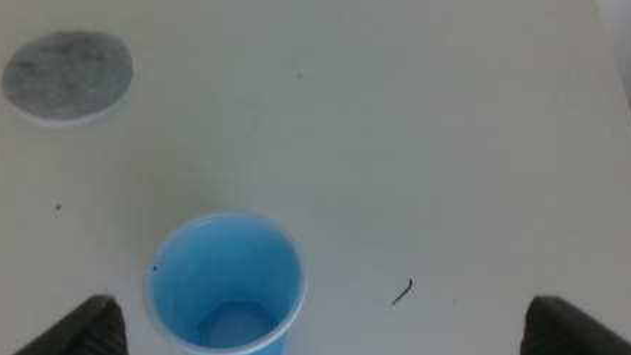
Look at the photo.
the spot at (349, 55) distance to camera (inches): 18.6
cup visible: Yes
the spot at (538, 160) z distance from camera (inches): 16.6
